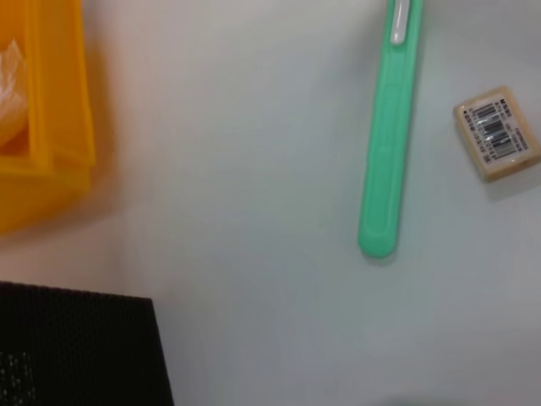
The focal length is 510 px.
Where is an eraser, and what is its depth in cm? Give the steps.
Position in the image: (502, 144)
Edge pixels: (480, 95), (515, 172)
Size in pixels = √((515 - 480)² + (172 - 95)²) = 85 px
Actual size ≈ 3.4 cm
Distance from the camera = focal length × actual size / size in pixels = 510 × 3.4 / 85 = 20.4 cm
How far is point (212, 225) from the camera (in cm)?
25.6
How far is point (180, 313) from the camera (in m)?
0.251
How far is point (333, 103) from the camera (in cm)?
24.6
